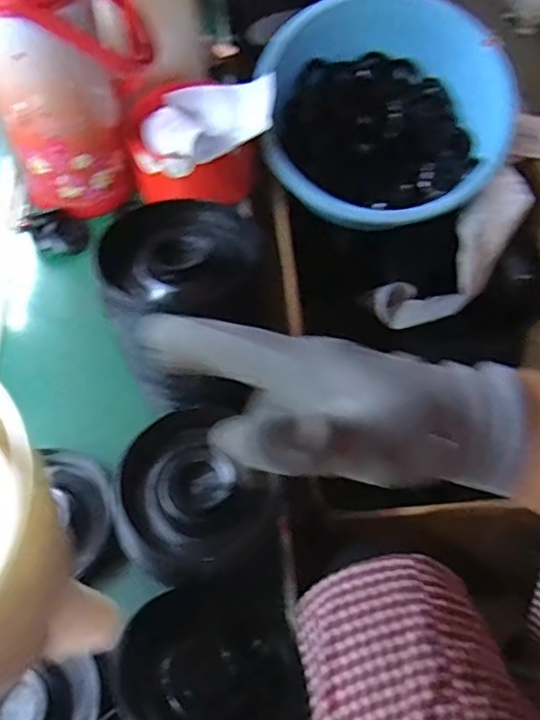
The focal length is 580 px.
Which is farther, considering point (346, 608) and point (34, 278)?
point (34, 278)

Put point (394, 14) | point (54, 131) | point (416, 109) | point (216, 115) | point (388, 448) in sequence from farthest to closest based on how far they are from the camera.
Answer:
point (416, 109)
point (394, 14)
point (216, 115)
point (54, 131)
point (388, 448)

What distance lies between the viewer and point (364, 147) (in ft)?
3.202

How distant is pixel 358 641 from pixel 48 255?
652 millimetres

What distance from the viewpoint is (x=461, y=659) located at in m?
0.459

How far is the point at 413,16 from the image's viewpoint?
3.062 ft

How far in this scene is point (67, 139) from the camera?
0.783m

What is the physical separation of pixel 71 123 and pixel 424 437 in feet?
2.331

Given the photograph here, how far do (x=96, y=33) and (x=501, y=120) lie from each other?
0.606 meters

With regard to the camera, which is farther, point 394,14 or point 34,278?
point 394,14

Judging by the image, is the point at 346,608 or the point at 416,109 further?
the point at 416,109

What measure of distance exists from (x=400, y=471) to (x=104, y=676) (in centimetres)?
38.6

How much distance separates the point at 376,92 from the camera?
3.516 feet

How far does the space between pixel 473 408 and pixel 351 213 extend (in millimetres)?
674

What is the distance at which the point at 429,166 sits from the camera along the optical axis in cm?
95.8

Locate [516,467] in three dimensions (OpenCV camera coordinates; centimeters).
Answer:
(10.6, 4.7, 25.5)

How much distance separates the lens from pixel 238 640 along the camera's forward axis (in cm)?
51.3

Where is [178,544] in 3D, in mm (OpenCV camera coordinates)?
(-85, 172, 531)

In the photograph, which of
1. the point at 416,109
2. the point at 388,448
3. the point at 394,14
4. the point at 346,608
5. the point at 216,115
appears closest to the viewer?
the point at 388,448

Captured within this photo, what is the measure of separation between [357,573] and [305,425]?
1.087 feet

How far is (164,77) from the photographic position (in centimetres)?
88.0

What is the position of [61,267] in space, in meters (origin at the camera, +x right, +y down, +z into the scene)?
(-0.295, -0.130, 0.827)

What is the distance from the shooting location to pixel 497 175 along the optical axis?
900mm
